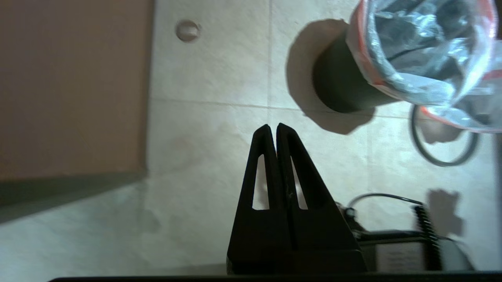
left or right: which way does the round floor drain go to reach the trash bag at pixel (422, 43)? right
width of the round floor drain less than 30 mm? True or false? false
